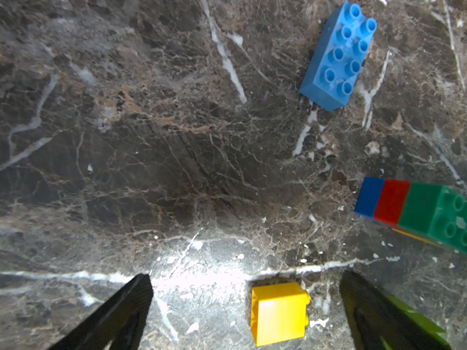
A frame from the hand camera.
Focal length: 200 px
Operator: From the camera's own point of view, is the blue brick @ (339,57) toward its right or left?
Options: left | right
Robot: right
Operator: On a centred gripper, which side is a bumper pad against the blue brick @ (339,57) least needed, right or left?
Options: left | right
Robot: left
